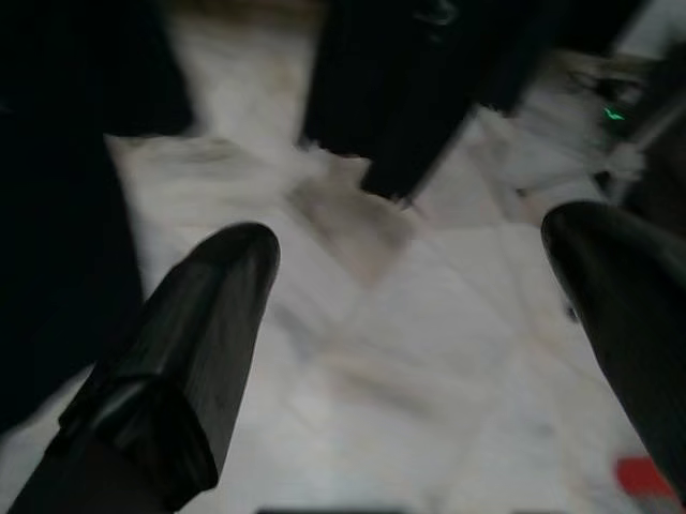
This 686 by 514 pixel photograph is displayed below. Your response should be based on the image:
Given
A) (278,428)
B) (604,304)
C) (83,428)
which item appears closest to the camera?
(83,428)

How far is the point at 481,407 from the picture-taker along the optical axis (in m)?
0.83

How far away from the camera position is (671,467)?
6.8 centimetres

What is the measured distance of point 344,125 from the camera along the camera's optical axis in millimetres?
862

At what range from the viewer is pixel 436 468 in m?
0.76

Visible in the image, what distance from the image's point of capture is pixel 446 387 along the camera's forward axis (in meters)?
0.84

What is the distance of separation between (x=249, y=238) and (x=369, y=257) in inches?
34.79

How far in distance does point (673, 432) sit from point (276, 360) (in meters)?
0.77

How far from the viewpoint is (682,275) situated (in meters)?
0.07

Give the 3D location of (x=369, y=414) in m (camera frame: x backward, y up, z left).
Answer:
(-0.785, -0.293, -0.051)

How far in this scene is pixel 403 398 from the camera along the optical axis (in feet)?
2.66

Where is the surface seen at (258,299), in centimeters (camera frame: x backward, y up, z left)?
(-9.0, -1.0, 1.7)

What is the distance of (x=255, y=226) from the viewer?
0.331 feet

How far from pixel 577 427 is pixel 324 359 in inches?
20.42

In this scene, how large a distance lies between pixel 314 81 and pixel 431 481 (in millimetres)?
755

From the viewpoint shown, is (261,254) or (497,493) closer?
(261,254)

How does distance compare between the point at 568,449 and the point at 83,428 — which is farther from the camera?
the point at 568,449

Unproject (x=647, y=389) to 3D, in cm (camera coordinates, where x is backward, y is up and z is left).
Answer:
(-7.1, -2.2, -5.1)

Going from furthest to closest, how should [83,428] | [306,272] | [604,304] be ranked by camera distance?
[306,272], [604,304], [83,428]

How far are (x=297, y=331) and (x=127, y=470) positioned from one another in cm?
78.5

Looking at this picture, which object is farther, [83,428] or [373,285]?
[373,285]

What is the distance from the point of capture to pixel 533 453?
2.646 ft
